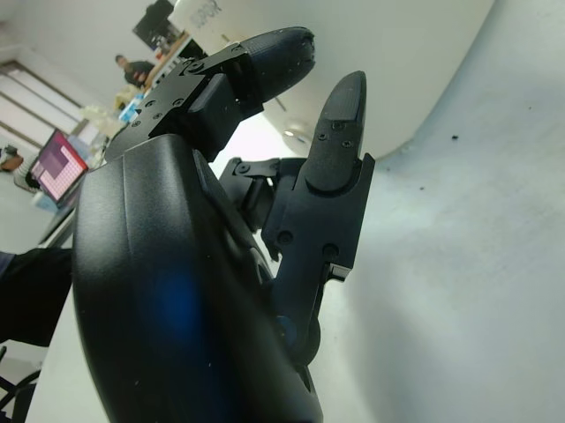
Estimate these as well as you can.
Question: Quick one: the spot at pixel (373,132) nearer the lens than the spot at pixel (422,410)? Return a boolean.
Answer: false

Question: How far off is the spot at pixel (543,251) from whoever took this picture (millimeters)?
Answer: around 127mm

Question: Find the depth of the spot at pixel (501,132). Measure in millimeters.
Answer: around 171mm

